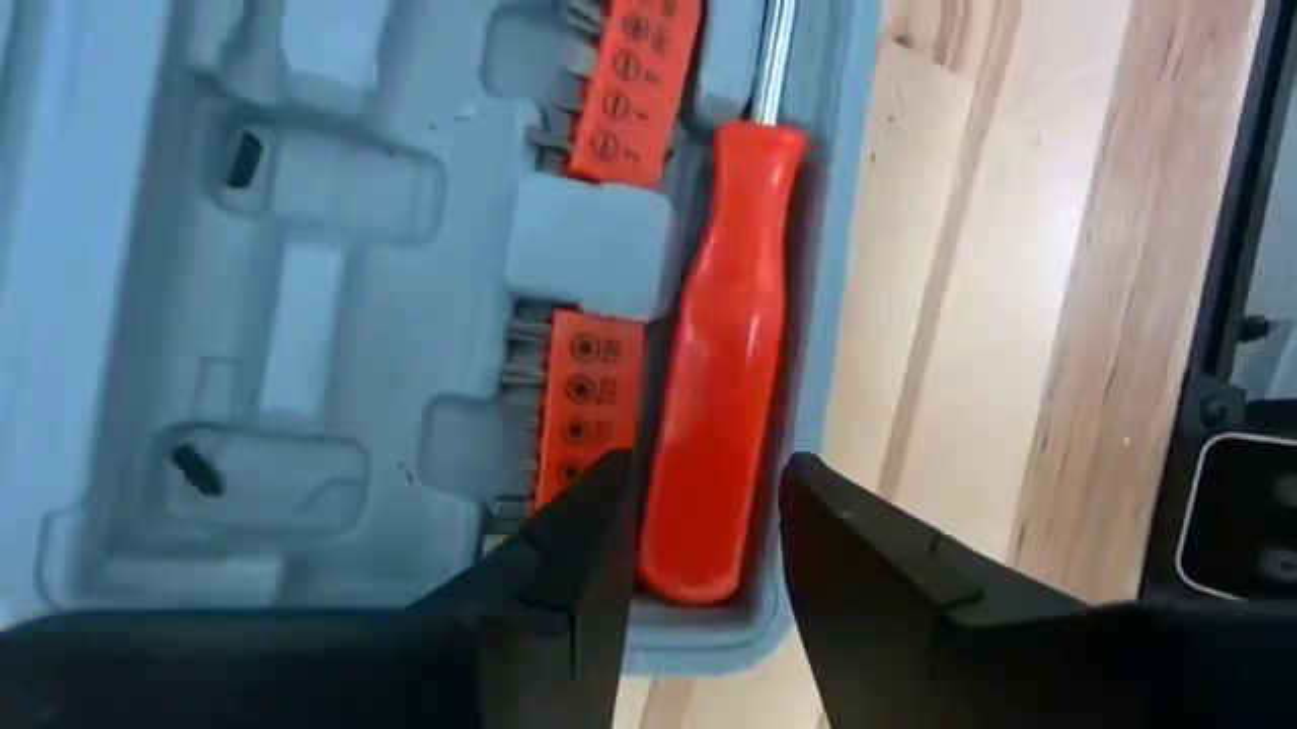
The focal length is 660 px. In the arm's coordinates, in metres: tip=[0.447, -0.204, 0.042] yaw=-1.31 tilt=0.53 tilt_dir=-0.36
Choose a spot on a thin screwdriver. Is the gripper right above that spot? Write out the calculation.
Thin screwdriver: at (726, 345)
Spot straight below the gripper: (706, 483)
Offset right in the picture ≈ 0.003 m
Offset up in the picture ≈ 0.023 m
Picture right, in the arm's axes = (cos(yaw), sin(yaw)) = (cos(-1.31), sin(-1.31)) = (0.258, -0.966)
Picture up, in the arm's axes = (-sin(yaw), cos(yaw)) = (0.966, 0.258)
Move = offset right × picture right + offset up × picture up = 0.003 × (0.258, -0.966) + 0.023 × (0.966, 0.258) = (0.023, 0.003) m
Target = tip + move = (0.447, -0.204) + (0.023, 0.003) = (0.470, -0.201) m
Length of the move = √(0.023² + 0.003²) = 0.023 m
Lined up (within 0.02 m)? 0.023 ≥ 0.02, so no
